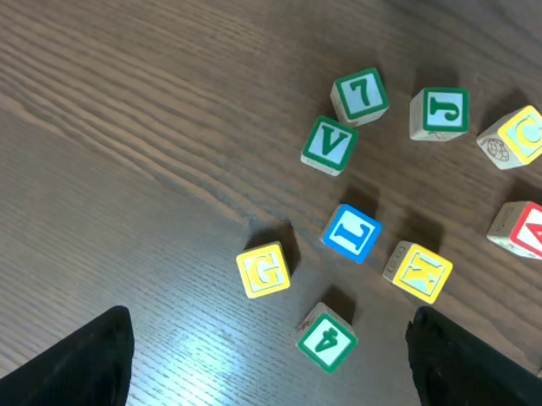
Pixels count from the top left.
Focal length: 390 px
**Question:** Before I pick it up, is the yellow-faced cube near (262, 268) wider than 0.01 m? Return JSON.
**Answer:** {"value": true}

